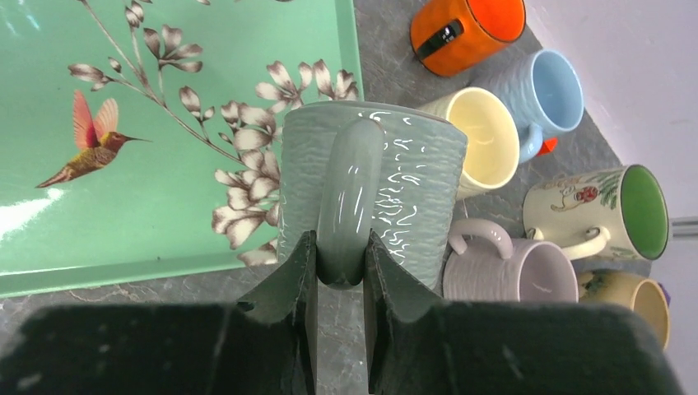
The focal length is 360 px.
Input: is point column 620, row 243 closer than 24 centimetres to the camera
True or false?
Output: false
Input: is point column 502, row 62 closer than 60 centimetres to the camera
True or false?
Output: true
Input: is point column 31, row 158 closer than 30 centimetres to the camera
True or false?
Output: true
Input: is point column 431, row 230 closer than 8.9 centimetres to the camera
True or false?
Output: false
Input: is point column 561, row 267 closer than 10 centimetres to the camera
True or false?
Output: false
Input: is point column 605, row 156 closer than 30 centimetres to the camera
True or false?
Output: false
